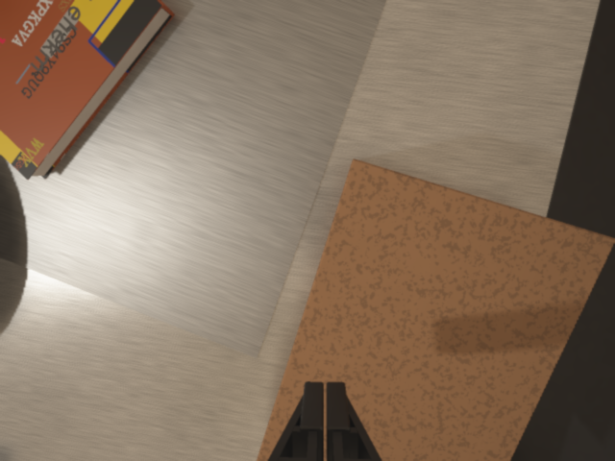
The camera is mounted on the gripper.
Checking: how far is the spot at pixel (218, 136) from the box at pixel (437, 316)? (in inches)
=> 6.9 inches
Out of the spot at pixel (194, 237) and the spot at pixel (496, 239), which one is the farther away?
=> the spot at pixel (194, 237)
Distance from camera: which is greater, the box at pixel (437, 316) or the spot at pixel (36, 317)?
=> the spot at pixel (36, 317)
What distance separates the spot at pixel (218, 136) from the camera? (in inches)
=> 9.9 inches
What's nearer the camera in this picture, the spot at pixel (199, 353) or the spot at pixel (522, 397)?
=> the spot at pixel (522, 397)
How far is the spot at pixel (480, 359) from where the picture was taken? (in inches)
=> 7.1 inches
